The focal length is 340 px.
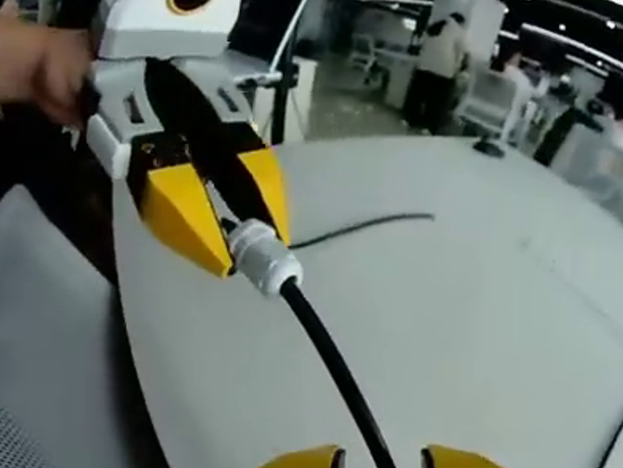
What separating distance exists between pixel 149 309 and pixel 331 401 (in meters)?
0.20

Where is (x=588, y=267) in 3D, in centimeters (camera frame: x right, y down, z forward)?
(51.0, 4.4, 47.2)

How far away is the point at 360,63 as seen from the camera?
427.3 cm

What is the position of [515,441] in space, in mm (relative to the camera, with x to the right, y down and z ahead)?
(177, 183, 218)

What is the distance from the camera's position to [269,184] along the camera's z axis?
5.76 inches

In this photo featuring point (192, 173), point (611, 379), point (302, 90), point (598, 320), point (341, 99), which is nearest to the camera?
point (192, 173)

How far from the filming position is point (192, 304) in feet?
1.07

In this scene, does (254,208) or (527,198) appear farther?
(527,198)

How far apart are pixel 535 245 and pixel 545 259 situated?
0.04 m

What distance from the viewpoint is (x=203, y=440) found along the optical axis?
21.5 centimetres

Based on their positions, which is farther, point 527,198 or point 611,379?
point 527,198

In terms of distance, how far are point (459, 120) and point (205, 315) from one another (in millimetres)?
2823

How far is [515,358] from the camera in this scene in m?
0.30

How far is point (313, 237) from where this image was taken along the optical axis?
1.434ft

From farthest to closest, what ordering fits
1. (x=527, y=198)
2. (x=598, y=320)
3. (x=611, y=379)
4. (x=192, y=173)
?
(x=527, y=198) → (x=598, y=320) → (x=611, y=379) → (x=192, y=173)

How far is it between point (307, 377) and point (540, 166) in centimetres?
107.1

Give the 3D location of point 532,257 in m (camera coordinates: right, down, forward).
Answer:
(0.358, 0.029, 0.466)

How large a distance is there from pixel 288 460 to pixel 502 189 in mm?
762

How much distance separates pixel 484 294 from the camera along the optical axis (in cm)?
37.8

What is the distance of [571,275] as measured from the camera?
0.44 m

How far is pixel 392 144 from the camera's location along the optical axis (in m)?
0.78

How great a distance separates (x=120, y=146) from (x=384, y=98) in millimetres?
4375

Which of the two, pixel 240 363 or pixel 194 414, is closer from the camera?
pixel 194 414
